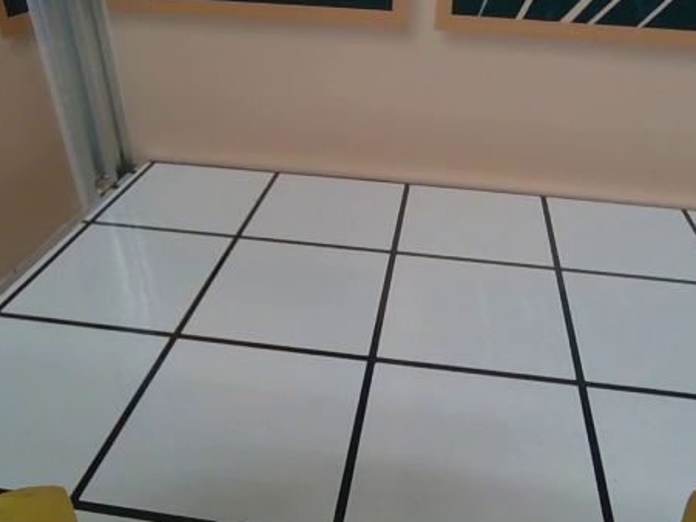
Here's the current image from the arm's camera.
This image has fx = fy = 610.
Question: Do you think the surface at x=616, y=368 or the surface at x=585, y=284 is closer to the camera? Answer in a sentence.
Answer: Of the surface at x=585, y=284 and the surface at x=616, y=368, the one nearer the lens is the surface at x=616, y=368.

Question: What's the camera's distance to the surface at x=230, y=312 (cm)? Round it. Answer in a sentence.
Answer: From where the picture was taken, the surface at x=230, y=312 is about 32 cm away.

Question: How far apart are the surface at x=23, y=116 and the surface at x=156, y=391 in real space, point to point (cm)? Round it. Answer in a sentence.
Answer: The 3D distance between the surface at x=23, y=116 and the surface at x=156, y=391 comes to 27 cm.

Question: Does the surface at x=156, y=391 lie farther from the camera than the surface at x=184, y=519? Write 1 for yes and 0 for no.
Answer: 1

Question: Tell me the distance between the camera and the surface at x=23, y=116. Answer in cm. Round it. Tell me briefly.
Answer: The scene depth at the surface at x=23, y=116 is 44 cm.

